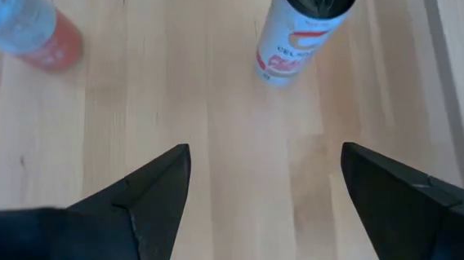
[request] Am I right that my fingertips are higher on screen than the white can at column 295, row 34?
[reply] No.
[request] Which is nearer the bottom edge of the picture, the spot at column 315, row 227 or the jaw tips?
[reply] The spot at column 315, row 227 is nearer the bottom of the picture than the jaw tips.
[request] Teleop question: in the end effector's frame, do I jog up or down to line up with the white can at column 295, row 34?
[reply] Go up.
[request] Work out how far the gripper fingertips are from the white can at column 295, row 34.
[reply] Around 126 millimetres to the white can at column 295, row 34.
